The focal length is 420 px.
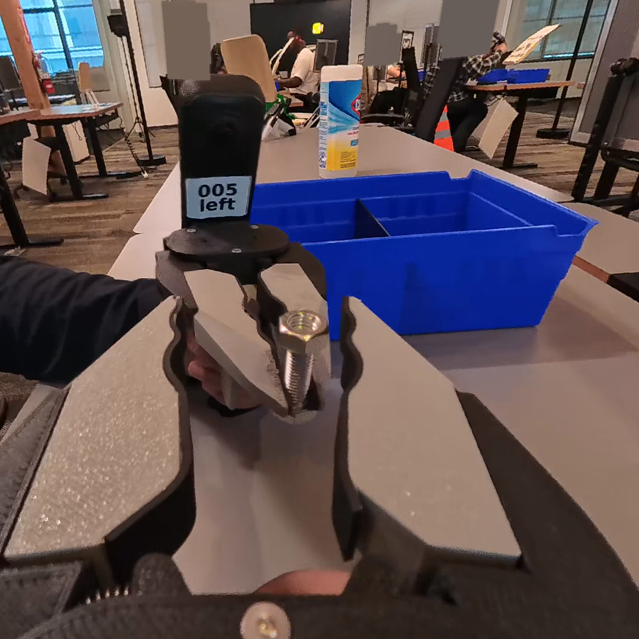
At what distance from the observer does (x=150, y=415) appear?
0.263 ft

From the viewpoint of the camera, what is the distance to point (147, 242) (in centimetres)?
62.9

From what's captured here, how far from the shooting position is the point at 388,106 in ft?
16.74

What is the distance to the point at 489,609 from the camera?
0.187 feet

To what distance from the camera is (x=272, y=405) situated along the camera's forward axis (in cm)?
15.8

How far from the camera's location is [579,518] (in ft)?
0.23

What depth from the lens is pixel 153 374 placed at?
9.1 cm

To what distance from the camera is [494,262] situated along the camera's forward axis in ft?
1.23

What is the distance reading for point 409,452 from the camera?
8.0 centimetres
